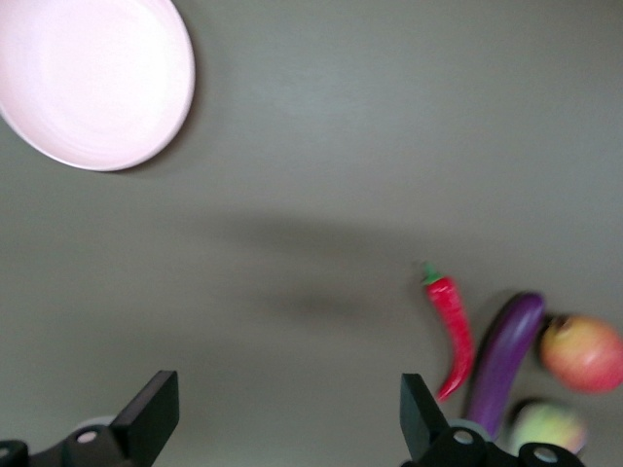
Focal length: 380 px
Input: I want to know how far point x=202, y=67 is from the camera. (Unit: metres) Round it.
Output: 0.38 m
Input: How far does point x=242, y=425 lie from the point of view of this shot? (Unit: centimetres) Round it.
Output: 46 cm
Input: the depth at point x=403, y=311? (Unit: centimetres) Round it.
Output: 43 cm
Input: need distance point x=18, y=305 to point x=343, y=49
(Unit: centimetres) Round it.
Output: 46 cm
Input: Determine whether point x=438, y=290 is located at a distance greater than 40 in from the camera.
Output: No
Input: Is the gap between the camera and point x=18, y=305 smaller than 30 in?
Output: Yes
